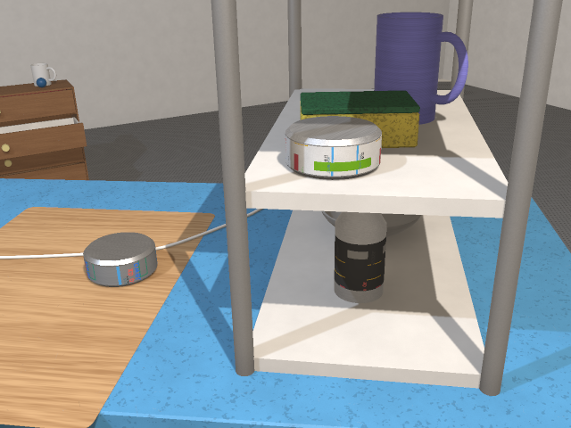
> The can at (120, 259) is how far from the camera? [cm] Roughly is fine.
69
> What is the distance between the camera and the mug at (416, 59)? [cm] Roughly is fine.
62
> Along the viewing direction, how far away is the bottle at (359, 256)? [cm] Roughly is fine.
61
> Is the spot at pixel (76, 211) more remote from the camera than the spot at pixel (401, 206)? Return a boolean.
true
